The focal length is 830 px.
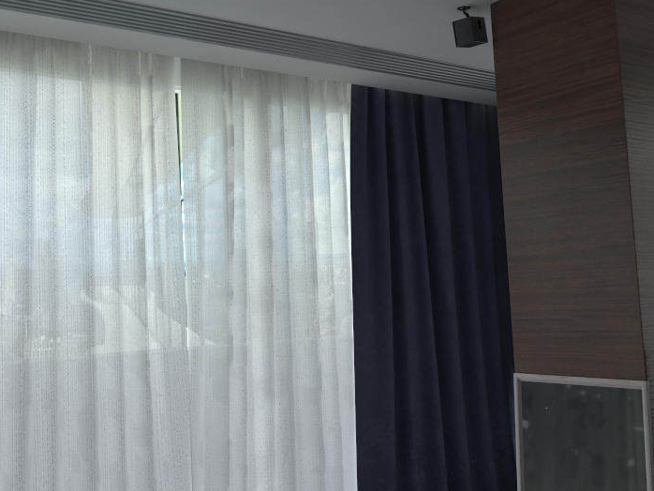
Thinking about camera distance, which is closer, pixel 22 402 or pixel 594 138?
pixel 594 138

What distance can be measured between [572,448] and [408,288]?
1.62 metres

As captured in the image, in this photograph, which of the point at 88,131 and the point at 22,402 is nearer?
the point at 22,402

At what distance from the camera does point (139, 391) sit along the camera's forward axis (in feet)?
11.0

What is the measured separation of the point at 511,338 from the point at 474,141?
1.14m

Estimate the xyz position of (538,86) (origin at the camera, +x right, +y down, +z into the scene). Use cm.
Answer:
(73, -55, 290)

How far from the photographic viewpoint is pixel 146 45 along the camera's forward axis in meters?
3.33

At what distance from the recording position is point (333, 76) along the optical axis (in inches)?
156

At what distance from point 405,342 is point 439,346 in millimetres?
282

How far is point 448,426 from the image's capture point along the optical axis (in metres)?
4.43

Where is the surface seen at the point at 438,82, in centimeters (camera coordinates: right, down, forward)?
(57, -82, 420)

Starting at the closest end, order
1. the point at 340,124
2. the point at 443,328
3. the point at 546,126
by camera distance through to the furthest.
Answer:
the point at 546,126 < the point at 340,124 < the point at 443,328

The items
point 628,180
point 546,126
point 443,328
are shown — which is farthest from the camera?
point 443,328

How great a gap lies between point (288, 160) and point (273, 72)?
1.40 feet

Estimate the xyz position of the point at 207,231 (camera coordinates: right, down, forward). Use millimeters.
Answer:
(-532, -61, 3662)

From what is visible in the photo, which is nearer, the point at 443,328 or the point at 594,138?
the point at 594,138

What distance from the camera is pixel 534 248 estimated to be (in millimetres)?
2919

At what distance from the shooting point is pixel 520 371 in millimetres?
2968

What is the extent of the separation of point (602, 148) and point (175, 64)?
1.99 meters

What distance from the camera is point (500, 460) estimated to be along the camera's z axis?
15.3 feet

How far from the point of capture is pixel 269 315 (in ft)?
12.3

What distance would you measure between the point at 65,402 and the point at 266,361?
918 millimetres

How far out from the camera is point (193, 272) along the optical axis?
355cm
